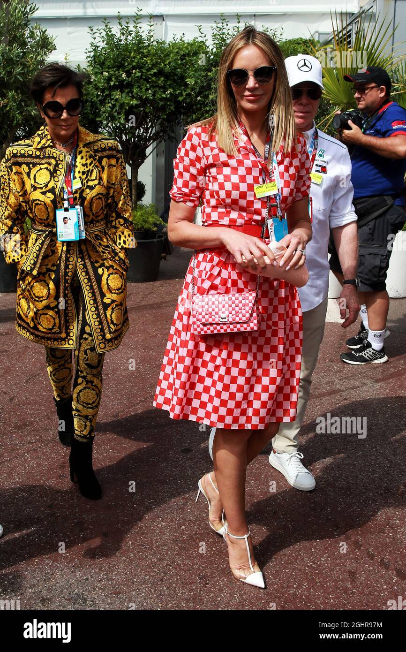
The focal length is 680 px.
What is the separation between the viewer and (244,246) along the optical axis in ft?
8.09

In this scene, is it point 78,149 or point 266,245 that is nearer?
point 266,245

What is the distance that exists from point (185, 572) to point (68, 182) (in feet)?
6.25

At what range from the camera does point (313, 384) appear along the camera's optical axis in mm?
5336

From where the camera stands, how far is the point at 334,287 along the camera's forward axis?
294 inches

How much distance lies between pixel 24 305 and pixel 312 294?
1499mm

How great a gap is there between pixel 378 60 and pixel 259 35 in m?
6.05

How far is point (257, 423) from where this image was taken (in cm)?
272

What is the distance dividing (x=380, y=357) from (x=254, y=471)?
2.46 metres

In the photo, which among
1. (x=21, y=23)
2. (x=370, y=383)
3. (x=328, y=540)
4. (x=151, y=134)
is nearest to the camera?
(x=328, y=540)

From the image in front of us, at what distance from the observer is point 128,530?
10.7 feet

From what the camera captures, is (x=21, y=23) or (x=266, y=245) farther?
(x=21, y=23)

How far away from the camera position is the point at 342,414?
15.5 ft

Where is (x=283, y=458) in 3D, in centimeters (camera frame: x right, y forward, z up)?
(45, 382, -74)

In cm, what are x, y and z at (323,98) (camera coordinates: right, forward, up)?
(151, 856, 286)

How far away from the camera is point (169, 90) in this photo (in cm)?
910

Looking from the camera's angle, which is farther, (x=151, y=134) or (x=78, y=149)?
(x=151, y=134)

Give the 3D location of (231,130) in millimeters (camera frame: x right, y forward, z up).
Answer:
(107, 2568, 738)

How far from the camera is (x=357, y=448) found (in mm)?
4223

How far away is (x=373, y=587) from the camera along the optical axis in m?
2.85

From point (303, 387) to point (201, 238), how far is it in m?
1.46

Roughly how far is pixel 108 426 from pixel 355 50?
5.32 metres

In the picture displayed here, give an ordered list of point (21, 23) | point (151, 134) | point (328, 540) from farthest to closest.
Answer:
point (151, 134) → point (21, 23) → point (328, 540)
